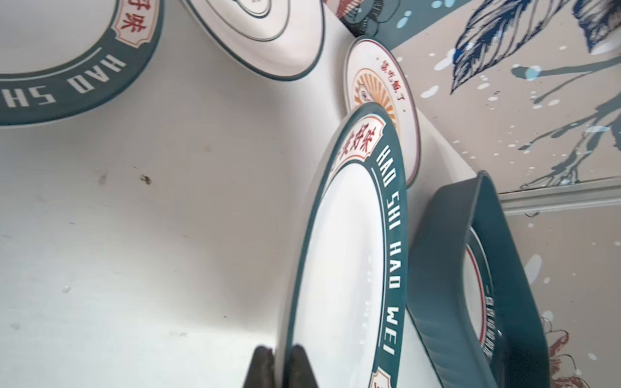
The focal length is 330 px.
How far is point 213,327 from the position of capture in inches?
8.13

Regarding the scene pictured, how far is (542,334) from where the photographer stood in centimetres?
59.8

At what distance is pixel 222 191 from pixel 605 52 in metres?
0.52

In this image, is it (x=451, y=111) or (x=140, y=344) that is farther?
(x=451, y=111)

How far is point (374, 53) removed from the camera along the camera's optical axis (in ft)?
1.38

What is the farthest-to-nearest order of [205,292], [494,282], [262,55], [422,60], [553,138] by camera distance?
[553,138] → [494,282] → [422,60] → [262,55] → [205,292]

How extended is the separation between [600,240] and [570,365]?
0.24 metres

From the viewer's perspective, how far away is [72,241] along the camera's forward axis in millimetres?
152

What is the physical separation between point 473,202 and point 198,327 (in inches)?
13.76

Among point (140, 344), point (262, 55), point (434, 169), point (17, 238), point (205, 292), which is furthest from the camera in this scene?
point (434, 169)

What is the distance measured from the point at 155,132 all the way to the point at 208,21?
0.09 metres

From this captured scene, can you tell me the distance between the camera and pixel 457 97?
546mm

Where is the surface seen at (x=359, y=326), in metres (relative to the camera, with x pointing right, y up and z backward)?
(0.027, -0.070, -0.196)

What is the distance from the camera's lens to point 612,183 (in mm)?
732

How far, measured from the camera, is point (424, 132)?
1.788ft

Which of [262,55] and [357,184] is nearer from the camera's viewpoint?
[357,184]

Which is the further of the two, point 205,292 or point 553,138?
point 553,138

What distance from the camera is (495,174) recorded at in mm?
771

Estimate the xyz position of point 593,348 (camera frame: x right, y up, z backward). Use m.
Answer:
(0.525, -0.268, -0.695)

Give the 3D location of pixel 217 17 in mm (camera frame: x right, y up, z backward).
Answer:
(-71, 126, -238)

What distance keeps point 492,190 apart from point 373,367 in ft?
1.29

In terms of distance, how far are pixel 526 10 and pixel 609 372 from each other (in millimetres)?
634

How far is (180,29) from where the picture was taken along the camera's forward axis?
8.55 inches
